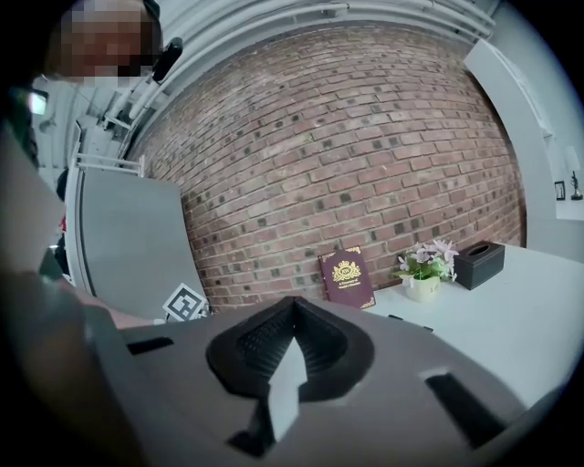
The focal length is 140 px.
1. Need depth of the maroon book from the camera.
44.6 cm, roughly.
